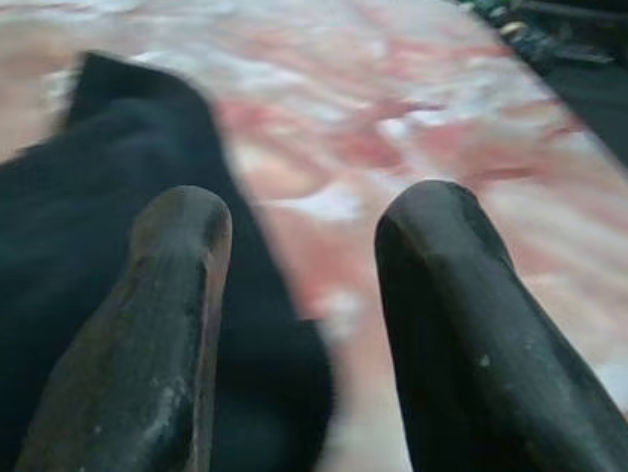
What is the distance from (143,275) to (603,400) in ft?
0.162

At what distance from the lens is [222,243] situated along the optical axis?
92 millimetres

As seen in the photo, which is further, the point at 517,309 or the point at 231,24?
the point at 231,24

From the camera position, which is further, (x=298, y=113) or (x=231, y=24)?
(x=231, y=24)

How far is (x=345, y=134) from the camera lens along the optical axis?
1.109 feet

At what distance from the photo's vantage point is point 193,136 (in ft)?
0.826

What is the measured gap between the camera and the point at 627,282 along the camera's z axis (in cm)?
27.4

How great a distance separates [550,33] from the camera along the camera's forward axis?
1101mm

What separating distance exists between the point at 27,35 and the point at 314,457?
1.134ft

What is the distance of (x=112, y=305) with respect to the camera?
0.066m

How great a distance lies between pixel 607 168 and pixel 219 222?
1.094 feet

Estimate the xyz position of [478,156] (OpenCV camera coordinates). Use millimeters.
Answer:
(90, -45, 348)

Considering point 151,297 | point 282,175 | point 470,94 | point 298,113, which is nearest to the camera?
point 151,297

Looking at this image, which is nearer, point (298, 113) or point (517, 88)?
point (298, 113)

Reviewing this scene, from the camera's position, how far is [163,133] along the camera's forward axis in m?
0.239

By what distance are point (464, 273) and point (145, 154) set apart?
167 millimetres

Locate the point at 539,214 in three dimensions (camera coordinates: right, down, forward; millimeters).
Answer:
(108, -11, 307)

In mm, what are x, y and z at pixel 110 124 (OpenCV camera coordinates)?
(-79, -43, 229)

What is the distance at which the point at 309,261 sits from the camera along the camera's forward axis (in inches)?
9.53

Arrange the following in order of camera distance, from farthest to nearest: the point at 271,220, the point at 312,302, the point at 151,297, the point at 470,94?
the point at 470,94
the point at 271,220
the point at 312,302
the point at 151,297

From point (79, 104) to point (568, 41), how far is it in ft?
3.300

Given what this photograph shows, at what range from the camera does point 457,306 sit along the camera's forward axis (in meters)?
0.071
